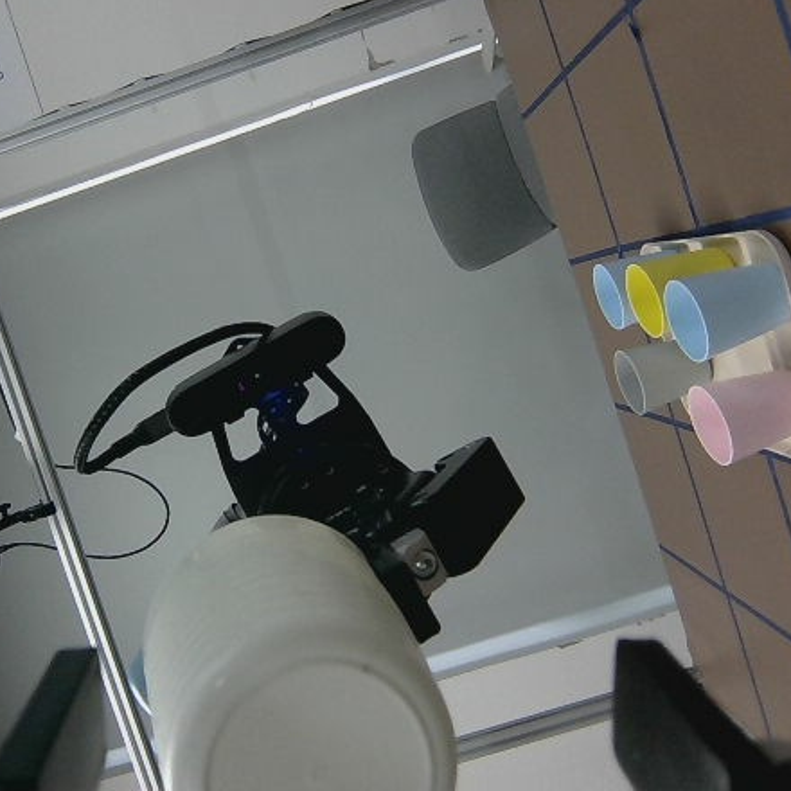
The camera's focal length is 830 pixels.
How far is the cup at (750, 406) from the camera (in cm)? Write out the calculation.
True size ≈ 6.4 cm
Opposite edges: (738, 379), (768, 446)
Size in the image = √((768 - 738)² + (446 - 379)²) = 73 px
Distance from the camera = focal length × true size / size in the image = 830 × 6.4 / 73 = 72.8 cm
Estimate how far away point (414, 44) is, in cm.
233.6
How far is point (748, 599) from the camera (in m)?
1.037
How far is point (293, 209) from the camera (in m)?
2.373
